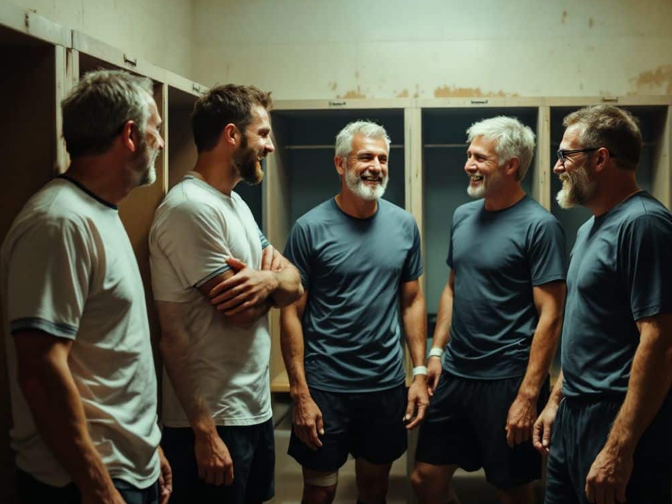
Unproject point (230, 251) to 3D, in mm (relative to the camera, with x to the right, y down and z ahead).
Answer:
(-285, -1, 1890)

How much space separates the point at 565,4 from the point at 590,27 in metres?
0.17

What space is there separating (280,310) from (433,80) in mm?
1744

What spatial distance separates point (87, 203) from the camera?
4.60 feet

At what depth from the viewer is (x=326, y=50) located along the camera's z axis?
3660 millimetres

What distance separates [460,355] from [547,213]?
60 centimetres

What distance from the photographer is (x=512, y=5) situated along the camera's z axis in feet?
11.6

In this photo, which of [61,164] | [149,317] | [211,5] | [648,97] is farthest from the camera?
[211,5]

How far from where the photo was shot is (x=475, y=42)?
3.57 metres

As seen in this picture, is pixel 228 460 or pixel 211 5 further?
pixel 211 5

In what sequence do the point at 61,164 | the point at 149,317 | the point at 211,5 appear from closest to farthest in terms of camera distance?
the point at 61,164 < the point at 149,317 < the point at 211,5

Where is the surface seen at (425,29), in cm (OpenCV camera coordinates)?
(47, -117, 361)

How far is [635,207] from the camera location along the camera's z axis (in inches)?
69.2

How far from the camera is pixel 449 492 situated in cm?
255

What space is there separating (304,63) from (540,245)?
184cm

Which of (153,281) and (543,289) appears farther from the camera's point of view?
(543,289)

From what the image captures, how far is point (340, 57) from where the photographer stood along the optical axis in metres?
3.66

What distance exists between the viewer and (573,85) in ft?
11.6

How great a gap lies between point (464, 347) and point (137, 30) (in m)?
1.95

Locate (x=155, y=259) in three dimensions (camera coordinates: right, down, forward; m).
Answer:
(-0.48, 0.02, 1.87)

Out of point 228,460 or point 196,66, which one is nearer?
point 228,460

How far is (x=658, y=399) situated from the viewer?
1649 millimetres

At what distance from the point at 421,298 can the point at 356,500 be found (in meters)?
1.19
